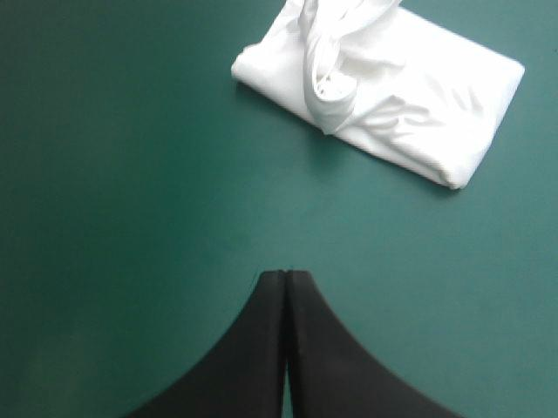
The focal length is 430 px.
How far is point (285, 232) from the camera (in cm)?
42.4
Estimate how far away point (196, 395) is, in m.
0.064
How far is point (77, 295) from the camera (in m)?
0.415
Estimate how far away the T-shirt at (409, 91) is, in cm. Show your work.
Actual size ≈ 27.0 cm
Opposite edges: (273, 20), (493, 135)
Size in the image = √((493 - 273)² + (135 - 20)²) = 248 px
Distance = focal length × actual size / size in the image = 430 × 27.0 / 248 = 46.8 cm
